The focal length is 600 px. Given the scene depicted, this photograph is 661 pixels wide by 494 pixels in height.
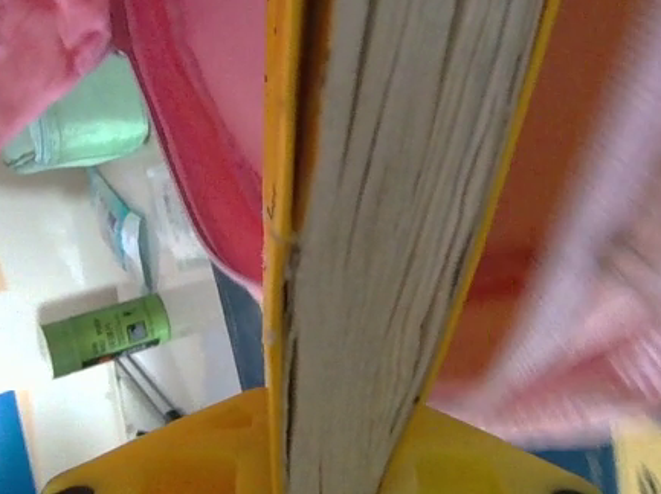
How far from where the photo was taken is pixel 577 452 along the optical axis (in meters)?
0.20

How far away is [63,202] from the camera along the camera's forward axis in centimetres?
71.8

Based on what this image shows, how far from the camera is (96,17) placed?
0.26 meters

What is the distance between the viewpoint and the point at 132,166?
549 mm

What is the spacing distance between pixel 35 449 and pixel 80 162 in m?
0.45

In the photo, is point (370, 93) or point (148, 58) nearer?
point (370, 93)

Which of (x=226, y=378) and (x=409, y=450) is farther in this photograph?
(x=226, y=378)

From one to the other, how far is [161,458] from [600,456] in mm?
159

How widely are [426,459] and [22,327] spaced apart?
761 millimetres

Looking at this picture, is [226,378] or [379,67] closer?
[379,67]

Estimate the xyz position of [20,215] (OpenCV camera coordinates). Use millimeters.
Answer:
(-367, -37, 692)

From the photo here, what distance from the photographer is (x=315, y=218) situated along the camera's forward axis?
2.03 inches

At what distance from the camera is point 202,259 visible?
1.507 ft

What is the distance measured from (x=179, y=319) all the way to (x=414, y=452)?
491 mm

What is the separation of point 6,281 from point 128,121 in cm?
34.1

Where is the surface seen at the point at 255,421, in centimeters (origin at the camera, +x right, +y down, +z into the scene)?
(-1.0, 2.3, 8.1)

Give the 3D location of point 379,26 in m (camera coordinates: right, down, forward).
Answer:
(0.004, -0.017, 0.046)

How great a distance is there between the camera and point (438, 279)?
6.0cm

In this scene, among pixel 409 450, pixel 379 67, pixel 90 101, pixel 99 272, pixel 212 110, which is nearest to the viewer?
pixel 379 67

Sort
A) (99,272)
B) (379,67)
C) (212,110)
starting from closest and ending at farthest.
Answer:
(379,67), (212,110), (99,272)

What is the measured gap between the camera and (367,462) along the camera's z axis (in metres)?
0.06

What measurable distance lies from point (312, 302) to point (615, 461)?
16.5cm

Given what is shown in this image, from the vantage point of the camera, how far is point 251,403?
3.41 inches
